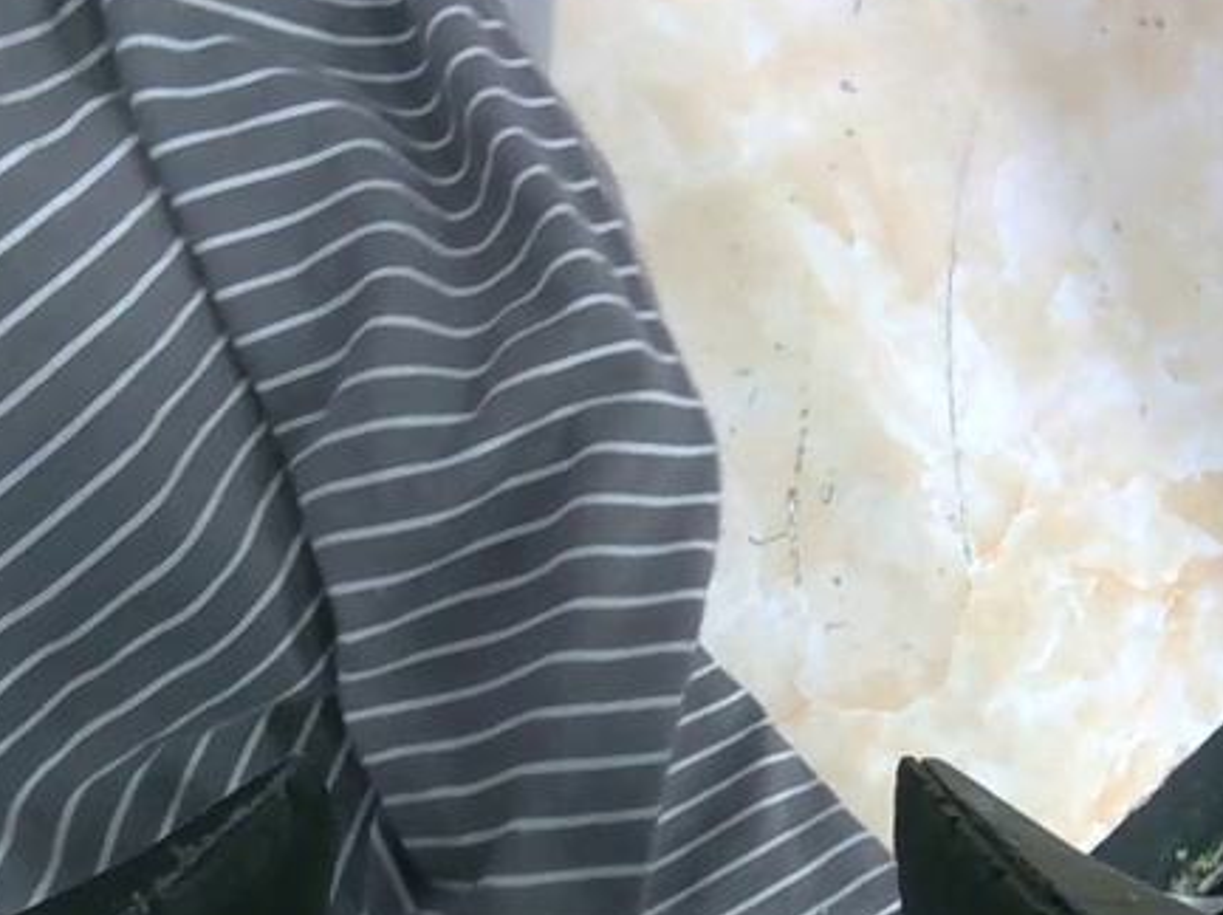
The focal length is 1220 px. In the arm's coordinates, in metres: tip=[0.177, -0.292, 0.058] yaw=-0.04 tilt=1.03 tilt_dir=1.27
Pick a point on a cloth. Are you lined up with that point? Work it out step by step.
Cloth: at (46, 382)
Spot straight below the gripper: (610, 793)
Error right in the image: about -0.066 m
Error up in the image: about 0.048 m
Image right, in the arm's axes = (cos(yaw), sin(yaw)) = (cos(-0.04), sin(-0.04)) = (0.999, -0.040)
Image up, in the arm's axes = (-sin(yaw), cos(yaw)) = (0.040, 0.999)
Move = error right * image right + error up * image up = -0.066 * (0.999, -0.040) + 0.048 * (0.040, 0.999) = (-0.064, 0.051) m
Target = tip + move = (0.177, -0.292) + (-0.064, 0.051) = (0.113, -0.241) m
Length of the move = sqrt((-0.064)^2 + 0.051^2) = 0.082 m
Lined up (within 0.02 m)? 0.082 >= 0.02, so no
